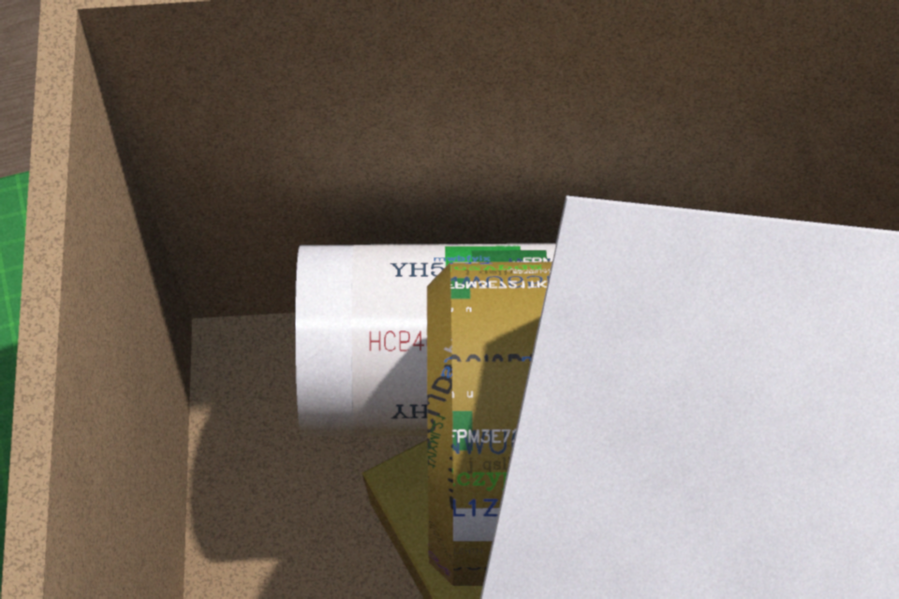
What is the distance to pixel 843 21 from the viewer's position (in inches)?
26.03

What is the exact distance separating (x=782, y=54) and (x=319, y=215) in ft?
0.481

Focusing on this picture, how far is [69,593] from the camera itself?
1.978ft

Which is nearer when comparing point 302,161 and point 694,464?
point 694,464

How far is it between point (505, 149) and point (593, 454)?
0.533ft

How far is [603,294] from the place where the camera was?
578 millimetres

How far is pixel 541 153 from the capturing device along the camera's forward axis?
715 mm

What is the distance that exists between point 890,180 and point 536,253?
104 millimetres

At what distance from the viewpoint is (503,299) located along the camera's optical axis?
2.079 ft

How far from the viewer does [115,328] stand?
26.60 inches

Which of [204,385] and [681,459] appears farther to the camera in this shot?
[204,385]

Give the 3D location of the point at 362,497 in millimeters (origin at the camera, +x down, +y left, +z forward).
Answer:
(58, 25, 763)

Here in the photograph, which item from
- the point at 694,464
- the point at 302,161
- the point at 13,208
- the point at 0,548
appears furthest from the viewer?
the point at 13,208

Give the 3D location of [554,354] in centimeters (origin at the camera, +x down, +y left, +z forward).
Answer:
(1.2, -2.3, 58.0)

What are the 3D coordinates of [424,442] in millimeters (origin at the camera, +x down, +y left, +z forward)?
(41, 7, 744)

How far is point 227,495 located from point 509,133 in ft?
0.477

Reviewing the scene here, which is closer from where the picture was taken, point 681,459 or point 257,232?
point 681,459

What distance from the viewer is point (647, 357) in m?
0.570

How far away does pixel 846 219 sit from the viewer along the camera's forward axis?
0.751 meters

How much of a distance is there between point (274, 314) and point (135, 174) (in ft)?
0.309

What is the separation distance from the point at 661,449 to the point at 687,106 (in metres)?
0.158

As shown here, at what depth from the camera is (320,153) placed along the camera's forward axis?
2.338 ft

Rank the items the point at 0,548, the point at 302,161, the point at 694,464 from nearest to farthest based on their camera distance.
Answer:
the point at 694,464, the point at 302,161, the point at 0,548
